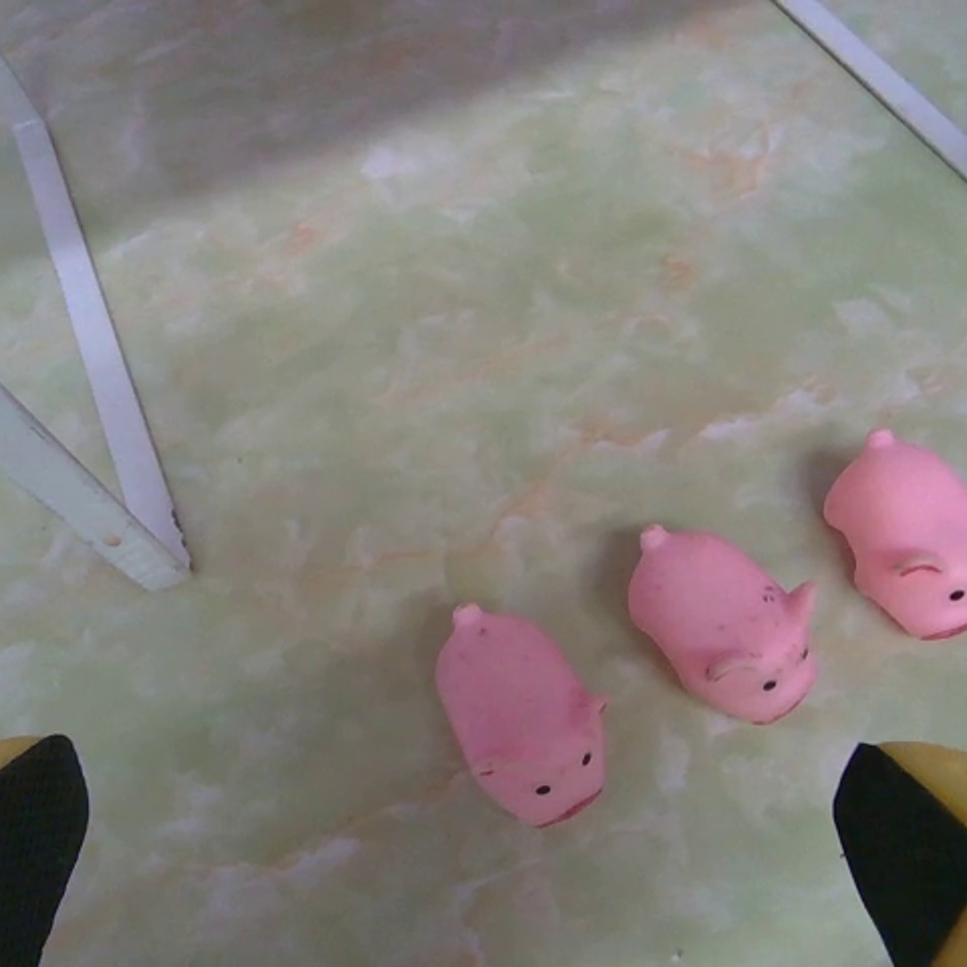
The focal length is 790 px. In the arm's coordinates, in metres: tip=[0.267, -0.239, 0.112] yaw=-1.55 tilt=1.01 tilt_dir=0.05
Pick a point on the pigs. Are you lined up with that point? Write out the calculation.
Pigs: at (518, 716)
Going straight down, the gripper lands at: (481, 816)
Offset right in the picture ≈ 0.008 m
Offset up in the picture ≈ 0.017 m
Picture right, in the arm's axes = (cos(yaw), sin(yaw)) = (cos(-1.55), sin(-1.55)) = (0.021, -1.000)
Picture up, in the arm's axes = (-sin(yaw), cos(yaw)) = (1.000, 0.021)
Move = offset right · picture right + offset up · picture up = 0.008 · (0.021, -1.000) + 0.017 · (1.000, 0.021) = (0.017, -0.008) m
New position = tip + move = (0.267, -0.239) + (0.017, -0.008) = (0.284, -0.247) m
Distance to move = √(0.017² + (-0.008)²) = 0.019 m
Lined up (within 0.02 m)? 0.019 < 0.02, so yes
